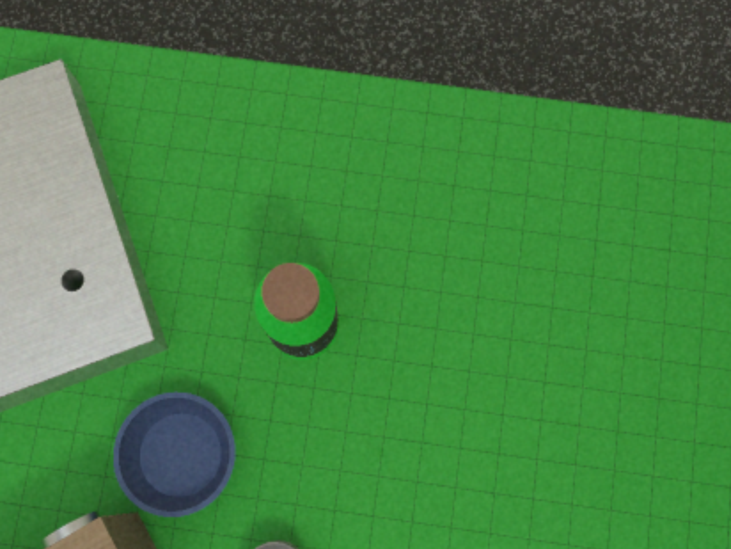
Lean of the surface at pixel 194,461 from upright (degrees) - 90°
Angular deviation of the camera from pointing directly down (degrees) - 11°
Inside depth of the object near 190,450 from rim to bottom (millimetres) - 22 mm
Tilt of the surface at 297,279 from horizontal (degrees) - 0°
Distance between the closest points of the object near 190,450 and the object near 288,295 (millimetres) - 51 mm
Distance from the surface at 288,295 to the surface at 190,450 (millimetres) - 155 mm
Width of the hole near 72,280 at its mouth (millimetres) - 14 mm
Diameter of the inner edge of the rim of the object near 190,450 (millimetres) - 66 mm
